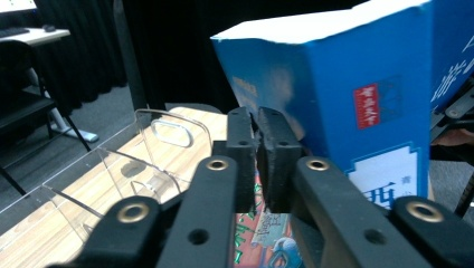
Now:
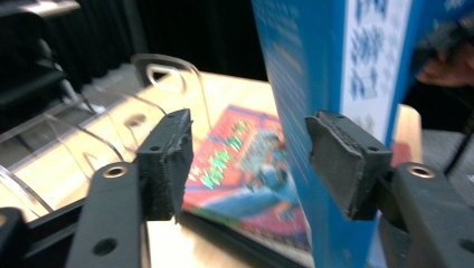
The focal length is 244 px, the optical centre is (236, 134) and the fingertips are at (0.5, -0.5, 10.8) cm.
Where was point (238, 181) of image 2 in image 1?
[258, 259]
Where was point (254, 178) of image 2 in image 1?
[274, 255]
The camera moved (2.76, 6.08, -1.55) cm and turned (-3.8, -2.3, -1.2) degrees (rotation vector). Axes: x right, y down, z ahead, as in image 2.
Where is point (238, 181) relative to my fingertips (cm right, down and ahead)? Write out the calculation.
Match in image 1: (258, 259)
Lens distortion: small
With the camera's turn undone = (258, 259) rotated by (3.8, 2.3, 1.2) degrees = (265, 240)
Disparity in y = 240 - 181 = 59 px
Pixels from centre = 240 - 134 = 106 px
Depth = (focal length * move down - pixels from centre * move ahead) / disparity = (244 * 6.08 - 106 * (-1.55)) / 59 = (1483.52 - (-164.3)) / 59 = 1647.82 / 59 = 27.9 cm
Right of the camera = (x - centre x) * depth / focal length = (238 - 236) * 27.9 / 244 = 0.2 cm
Down from the camera = (y - centre y) * depth / focal length = (181 - 134) * 27.9 / 244 = 5.4 cm
Offset = (right, down, depth) - fingertips = (0.2, 5.4, 27.9) - (0.5, -0.5, 10.8) = (-0.3, 5.9, 17.1) cm
Between the fingers? no
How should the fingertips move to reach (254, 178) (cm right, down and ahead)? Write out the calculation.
Match in image 1: (274, 255)
Lens distortion: small
With the camera's turn undone = (274, 255) rotated by (3.8, 2.3, 1.2) degrees = (280, 237)
Disparity in y = 237 - 178 = 59 px
Pixels from centre = 237 - 134 = 103 px
Depth = (focal length * move down - pixels from centre * move ahead) / disparity = (244 * 6.08 - 103 * (-1.55)) / 59 = (1483.52 - (-159.65)) / 59 = 1643.17 / 59 = 27.9 cm
Right of the camera = (x - centre x) * depth / focal length = (254 - 236) * 27.9 / 244 = 2.1 cm
Down from the camera = (y - centre y) * depth / focal length = (178 - 134) * 27.9 / 244 = 5.0 cm
Offset = (right, down, depth) - fingertips = (2.1, 5.0, 27.9) - (0.5, -0.5, 10.8) = (1.6, 5.5, 17.1) cm
Between the fingers? no
